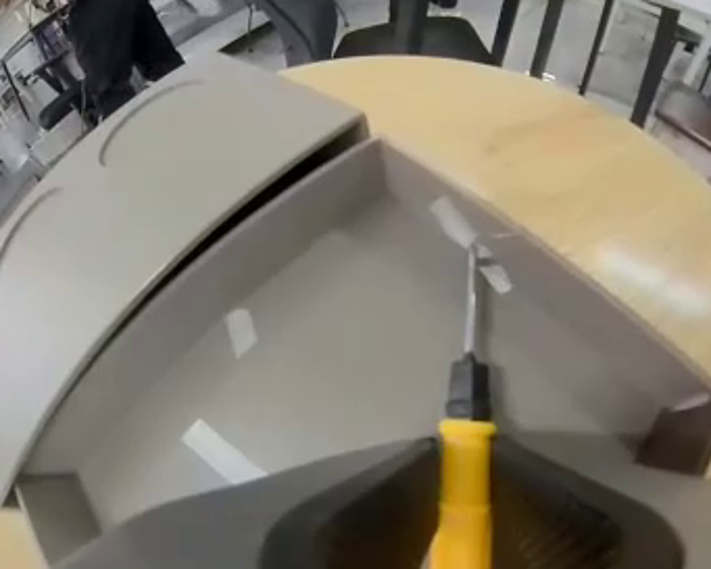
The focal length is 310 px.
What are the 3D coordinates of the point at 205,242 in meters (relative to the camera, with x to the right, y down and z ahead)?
(-0.055, -0.015, 0.116)

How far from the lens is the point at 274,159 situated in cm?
12.2

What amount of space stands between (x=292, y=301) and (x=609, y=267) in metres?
0.152

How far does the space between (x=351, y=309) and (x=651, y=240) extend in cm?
16.4

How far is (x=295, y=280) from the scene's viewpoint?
0.471 feet

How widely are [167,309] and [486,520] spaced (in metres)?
0.129

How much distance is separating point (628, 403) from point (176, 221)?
18.8 centimetres

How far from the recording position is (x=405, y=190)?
0.468ft

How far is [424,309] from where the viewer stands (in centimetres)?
12.7

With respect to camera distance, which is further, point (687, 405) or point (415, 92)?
point (415, 92)

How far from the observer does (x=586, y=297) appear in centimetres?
9.1

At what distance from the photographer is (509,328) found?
11.5cm

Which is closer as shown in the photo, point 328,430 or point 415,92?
point 328,430

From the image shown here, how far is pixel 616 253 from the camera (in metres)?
0.124

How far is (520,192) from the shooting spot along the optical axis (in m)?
0.154

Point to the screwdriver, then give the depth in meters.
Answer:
(461,530), 0.078 meters

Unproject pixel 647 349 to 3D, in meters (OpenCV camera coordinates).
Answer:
(0.099, 0.023, 0.077)

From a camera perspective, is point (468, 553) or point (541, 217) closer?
point (468, 553)
